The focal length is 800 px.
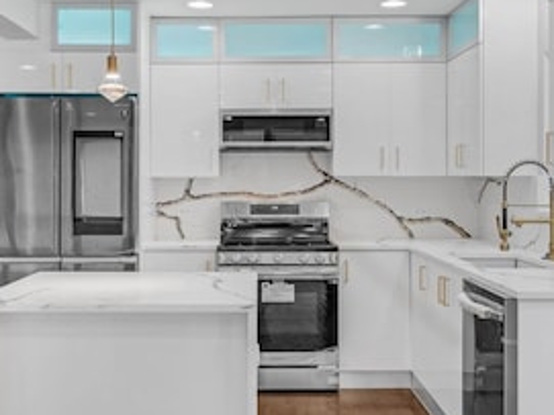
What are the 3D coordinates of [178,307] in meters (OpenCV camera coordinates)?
(-0.34, 0.34, 2.74)

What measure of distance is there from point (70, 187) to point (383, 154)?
6.62ft

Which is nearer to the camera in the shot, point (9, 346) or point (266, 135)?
point (9, 346)

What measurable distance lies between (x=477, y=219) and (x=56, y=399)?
3.53m

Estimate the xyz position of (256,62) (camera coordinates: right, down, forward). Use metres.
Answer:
(-0.14, -0.95, 5.25)

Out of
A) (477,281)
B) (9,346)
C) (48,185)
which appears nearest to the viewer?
(9,346)

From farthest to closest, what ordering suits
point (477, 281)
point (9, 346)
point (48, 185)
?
point (48, 185)
point (477, 281)
point (9, 346)

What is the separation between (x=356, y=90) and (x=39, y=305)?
305 centimetres

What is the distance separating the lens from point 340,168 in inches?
208

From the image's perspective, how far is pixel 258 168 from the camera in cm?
562

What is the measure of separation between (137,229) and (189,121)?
2.62ft

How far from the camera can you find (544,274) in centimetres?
351

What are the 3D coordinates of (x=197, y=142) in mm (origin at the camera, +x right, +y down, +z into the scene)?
(-524, -430, 5232)

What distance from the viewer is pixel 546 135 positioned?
4231 mm

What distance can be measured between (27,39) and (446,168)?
2.78m

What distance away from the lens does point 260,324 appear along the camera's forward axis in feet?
16.3

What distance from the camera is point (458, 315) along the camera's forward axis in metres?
3.84

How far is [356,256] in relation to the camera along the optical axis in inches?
198

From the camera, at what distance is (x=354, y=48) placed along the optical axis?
207 inches

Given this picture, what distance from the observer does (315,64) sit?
526 centimetres

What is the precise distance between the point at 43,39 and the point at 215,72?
110cm

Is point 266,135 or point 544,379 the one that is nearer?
point 544,379

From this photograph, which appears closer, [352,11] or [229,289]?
[229,289]
